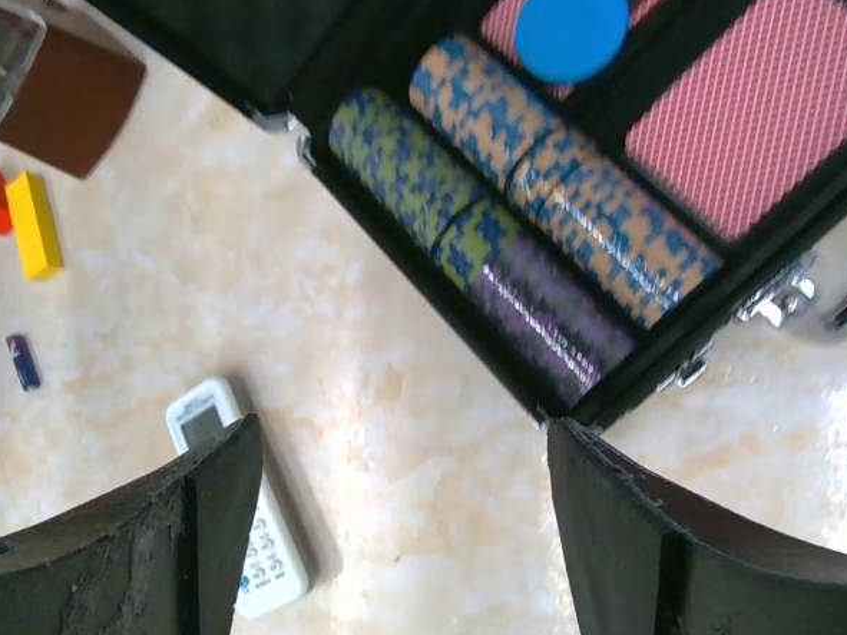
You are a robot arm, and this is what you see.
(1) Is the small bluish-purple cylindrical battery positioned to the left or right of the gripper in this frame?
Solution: left
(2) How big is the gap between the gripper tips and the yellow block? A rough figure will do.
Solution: 422 mm
